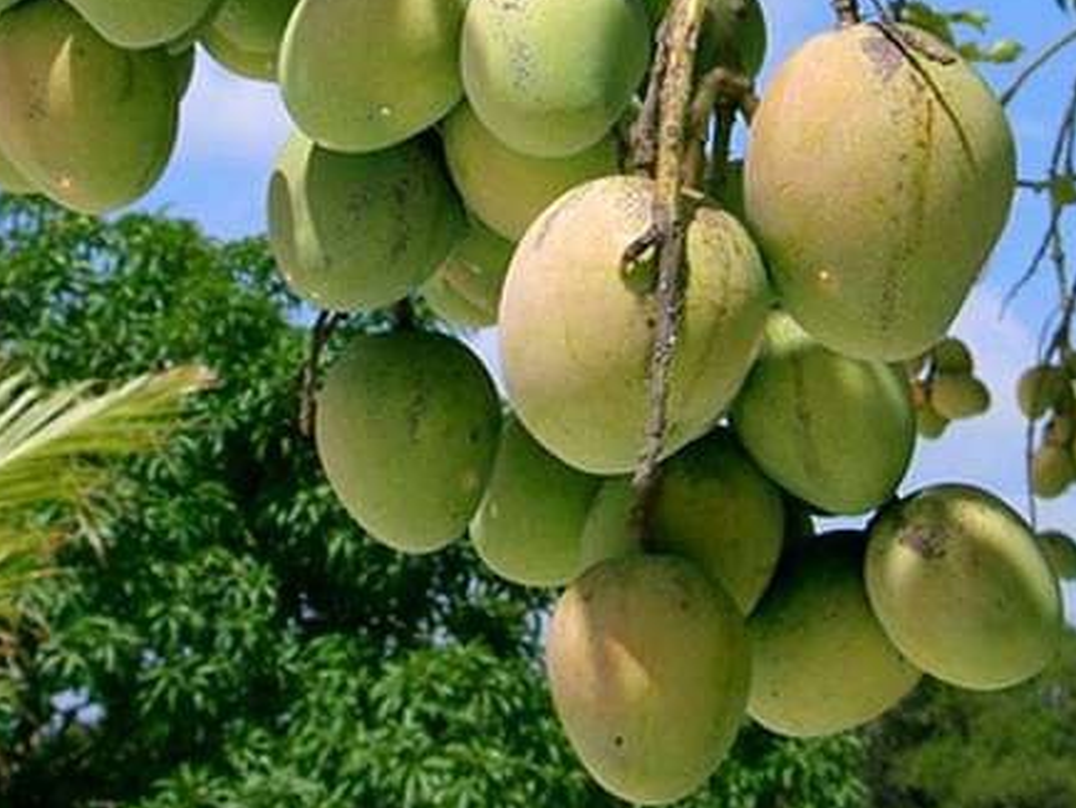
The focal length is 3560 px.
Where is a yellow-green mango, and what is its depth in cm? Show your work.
Position in the image: (878, 187)
Edges: (873, 358), (881, 28)
Size in the image = sqrt((881 - 873)^2 + (358 - 28)^2) = 330 px
Actual size: about 11.2 cm
Distance = focal length * actual size / size in the image = 3560 * 11.2 / 330 = 120.8 cm
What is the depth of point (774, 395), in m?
1.295
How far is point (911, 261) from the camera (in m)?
1.208
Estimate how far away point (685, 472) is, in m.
1.291
